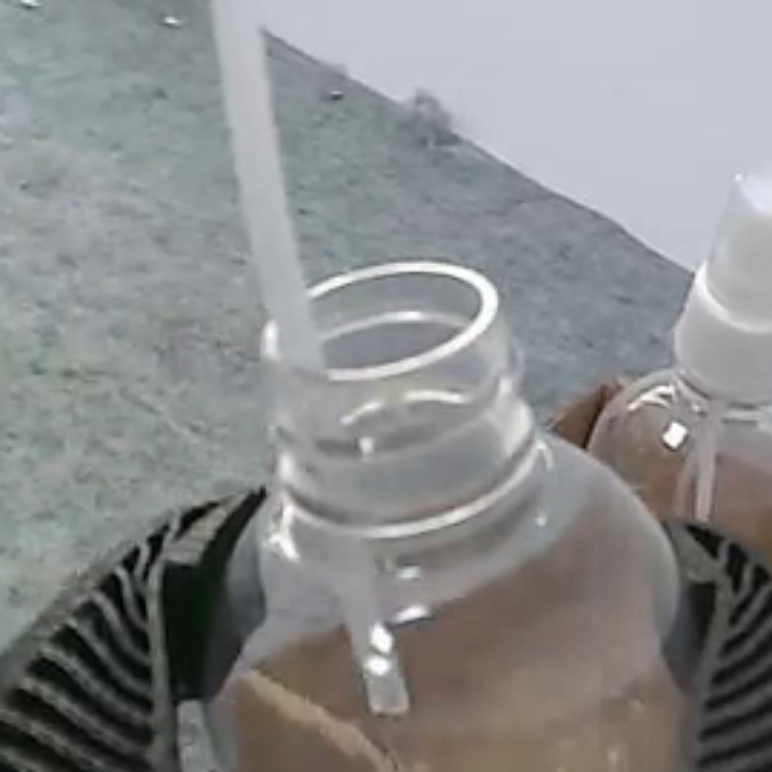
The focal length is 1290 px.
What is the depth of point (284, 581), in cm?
10.7
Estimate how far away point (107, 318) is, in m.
0.415
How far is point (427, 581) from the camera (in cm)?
10.3
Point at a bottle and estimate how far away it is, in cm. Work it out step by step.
Position in the image: (450, 659)
Edge pixels: (221, 607), (681, 607)
Size in pixels = 681 - 221 = 460 px
Real size ≈ 3.9 cm
Depth = focal length · real size / size in pixels = 1290 · 3.9 / 460 = 10.9 cm
